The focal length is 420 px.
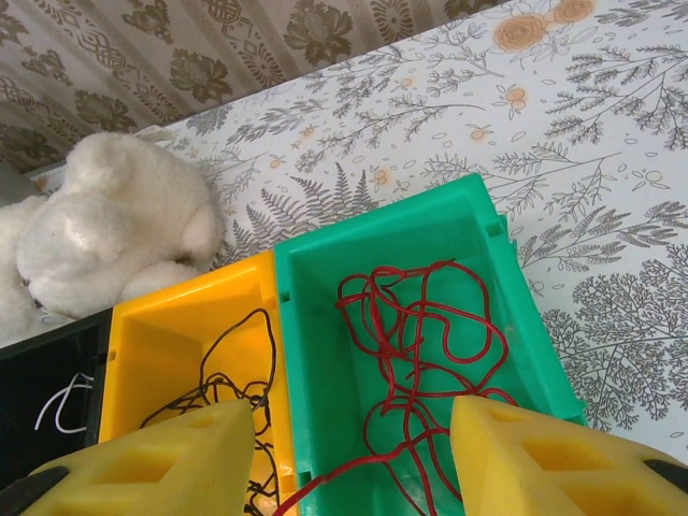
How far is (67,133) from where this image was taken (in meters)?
0.530

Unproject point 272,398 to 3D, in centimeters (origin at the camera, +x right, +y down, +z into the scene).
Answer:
(-3.7, 6.9, 20.6)

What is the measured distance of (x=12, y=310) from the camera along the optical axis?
0.318 m

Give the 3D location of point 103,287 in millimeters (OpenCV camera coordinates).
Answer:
(-180, 22, 309)

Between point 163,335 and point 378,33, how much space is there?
13.09 inches

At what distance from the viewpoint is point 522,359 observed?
0.189m

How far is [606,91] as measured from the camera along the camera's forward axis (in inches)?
11.38

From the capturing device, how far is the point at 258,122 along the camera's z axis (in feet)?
1.363

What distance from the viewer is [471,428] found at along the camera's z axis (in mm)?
80

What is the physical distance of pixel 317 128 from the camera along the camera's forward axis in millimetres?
381

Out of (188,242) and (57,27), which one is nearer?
(188,242)

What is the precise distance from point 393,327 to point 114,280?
20.8cm

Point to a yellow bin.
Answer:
(162,334)

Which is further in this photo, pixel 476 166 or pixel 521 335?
pixel 476 166

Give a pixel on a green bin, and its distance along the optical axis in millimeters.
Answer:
[324, 324], 250 millimeters

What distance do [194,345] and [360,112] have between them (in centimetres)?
23.9

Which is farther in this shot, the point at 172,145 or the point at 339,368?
the point at 172,145

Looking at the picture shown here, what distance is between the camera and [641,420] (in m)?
0.210
